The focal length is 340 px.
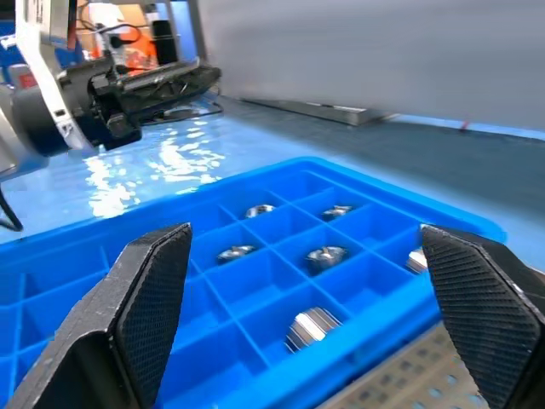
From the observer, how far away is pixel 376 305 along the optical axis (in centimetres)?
17.1

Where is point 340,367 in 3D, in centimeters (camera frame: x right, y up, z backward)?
(3.4, -7.5, -15.6)

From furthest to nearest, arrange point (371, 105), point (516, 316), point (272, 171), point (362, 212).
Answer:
1. point (371, 105)
2. point (272, 171)
3. point (362, 212)
4. point (516, 316)

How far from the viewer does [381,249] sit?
24.6cm

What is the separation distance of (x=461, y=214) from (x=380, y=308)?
12.2 centimetres

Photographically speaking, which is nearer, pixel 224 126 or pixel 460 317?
pixel 460 317

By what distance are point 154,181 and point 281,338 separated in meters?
0.38

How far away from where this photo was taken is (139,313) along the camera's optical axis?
66 mm

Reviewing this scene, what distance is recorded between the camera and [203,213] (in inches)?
12.73

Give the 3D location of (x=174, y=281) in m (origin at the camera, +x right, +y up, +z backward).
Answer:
(-0.024, -0.020, -0.088)

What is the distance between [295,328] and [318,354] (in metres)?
0.04

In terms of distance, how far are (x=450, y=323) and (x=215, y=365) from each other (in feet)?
0.48

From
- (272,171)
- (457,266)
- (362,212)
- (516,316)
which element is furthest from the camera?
(272,171)

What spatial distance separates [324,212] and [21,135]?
9.48 inches

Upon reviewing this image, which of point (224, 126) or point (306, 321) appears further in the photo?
point (224, 126)

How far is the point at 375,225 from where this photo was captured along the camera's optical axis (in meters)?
0.29

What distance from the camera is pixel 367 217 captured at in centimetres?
29.6

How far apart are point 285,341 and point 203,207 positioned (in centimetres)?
15.8

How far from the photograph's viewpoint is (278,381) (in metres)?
0.14

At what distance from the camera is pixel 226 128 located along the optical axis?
2.593ft

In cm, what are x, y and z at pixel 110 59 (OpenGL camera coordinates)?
(-10.4, 9.7, -21.9)

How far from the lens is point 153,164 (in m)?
0.59

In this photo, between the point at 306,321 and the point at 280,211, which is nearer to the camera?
the point at 306,321
